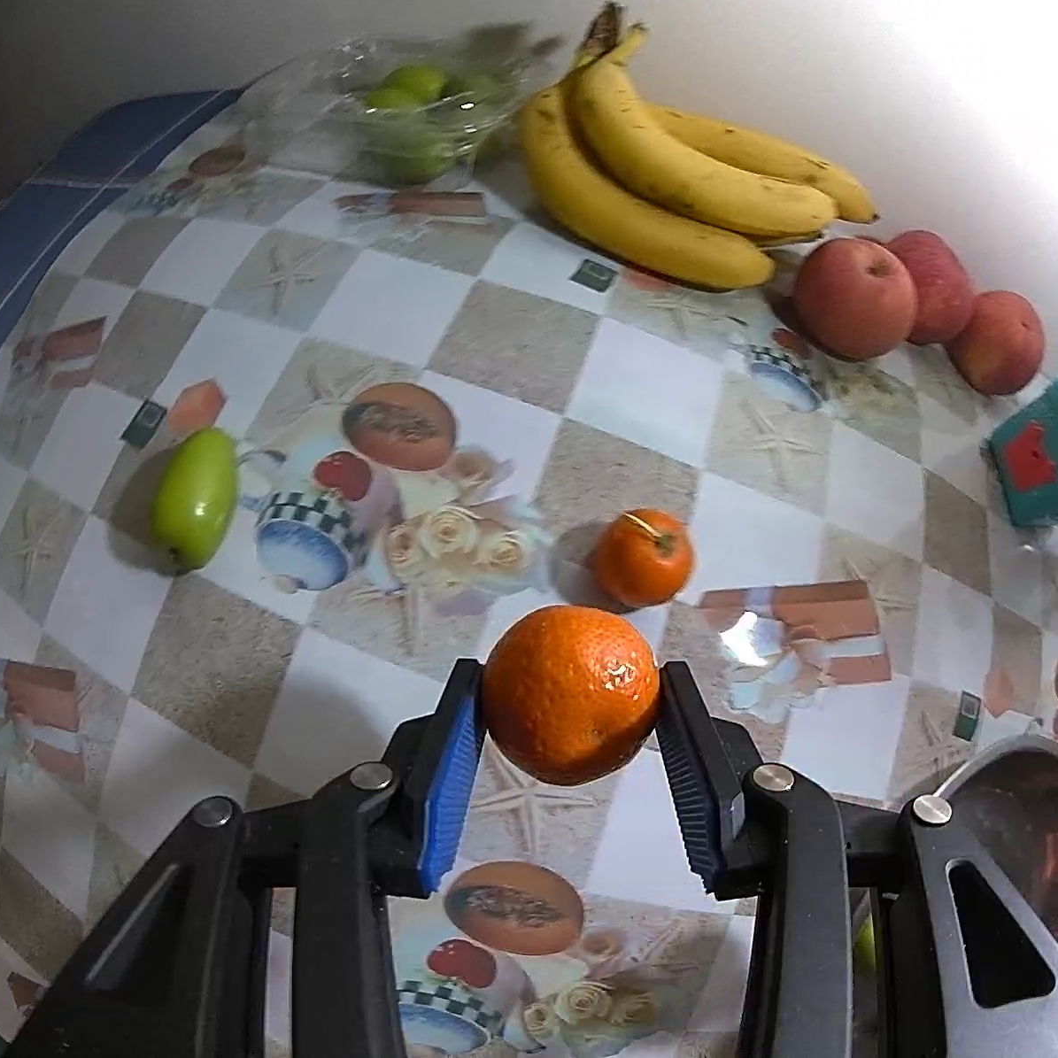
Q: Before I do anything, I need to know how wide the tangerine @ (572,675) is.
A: 0.036 meters
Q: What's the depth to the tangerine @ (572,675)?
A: 0.101 meters
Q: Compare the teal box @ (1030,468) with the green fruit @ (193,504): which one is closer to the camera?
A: The green fruit
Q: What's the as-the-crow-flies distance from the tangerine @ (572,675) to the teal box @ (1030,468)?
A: 0.341 meters
